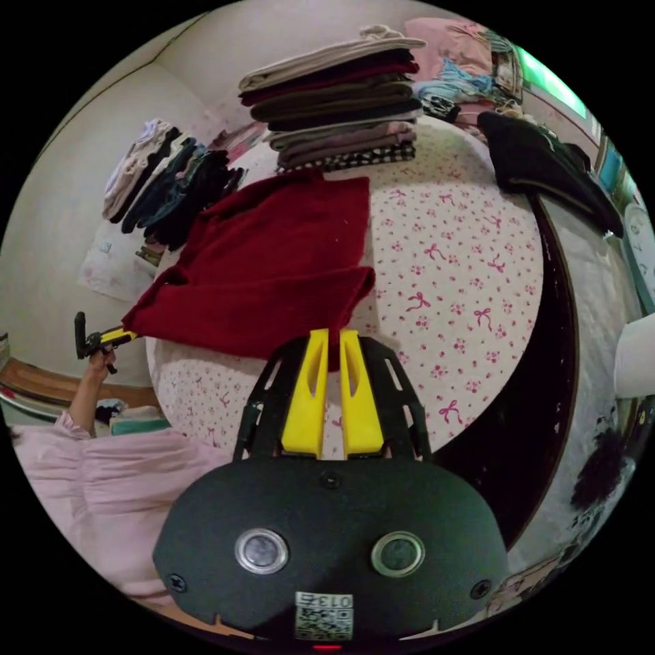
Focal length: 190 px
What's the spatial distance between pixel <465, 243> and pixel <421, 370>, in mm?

203 millimeters

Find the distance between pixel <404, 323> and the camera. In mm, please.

239 millimeters

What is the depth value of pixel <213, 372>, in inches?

13.7 inches

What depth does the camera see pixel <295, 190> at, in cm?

34.7 centimeters

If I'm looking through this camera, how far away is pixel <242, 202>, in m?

0.411 meters

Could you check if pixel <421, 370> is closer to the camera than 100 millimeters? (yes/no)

no

